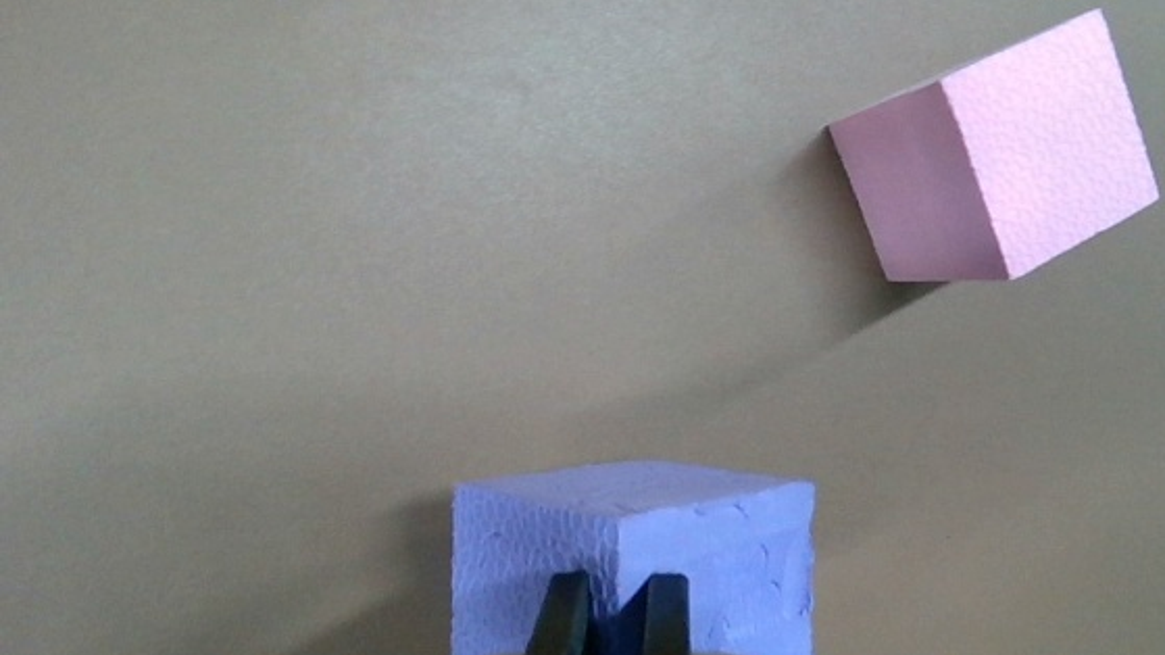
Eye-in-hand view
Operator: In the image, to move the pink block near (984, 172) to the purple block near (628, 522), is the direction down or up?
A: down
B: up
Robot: A: down
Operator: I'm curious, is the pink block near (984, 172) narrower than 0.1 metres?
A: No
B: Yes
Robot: B: Yes
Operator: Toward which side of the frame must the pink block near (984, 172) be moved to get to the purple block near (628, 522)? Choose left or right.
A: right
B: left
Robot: B: left
